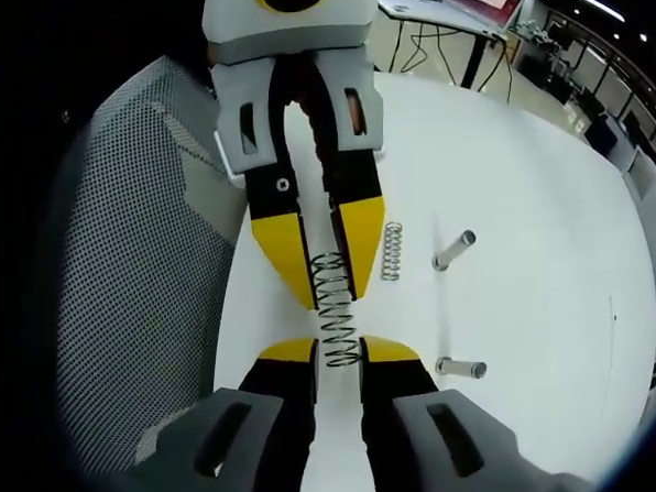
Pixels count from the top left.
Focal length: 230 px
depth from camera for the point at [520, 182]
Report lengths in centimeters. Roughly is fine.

The point at [520, 182] sits about 24 cm away.

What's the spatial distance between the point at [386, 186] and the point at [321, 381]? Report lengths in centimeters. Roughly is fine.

Best guess: 20 cm.

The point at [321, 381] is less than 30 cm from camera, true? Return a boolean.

true

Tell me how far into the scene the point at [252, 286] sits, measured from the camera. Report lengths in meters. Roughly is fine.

Approximately 0.20 m.

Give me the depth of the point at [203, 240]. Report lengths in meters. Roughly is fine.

The depth is 0.21 m.

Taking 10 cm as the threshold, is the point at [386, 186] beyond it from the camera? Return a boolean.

true

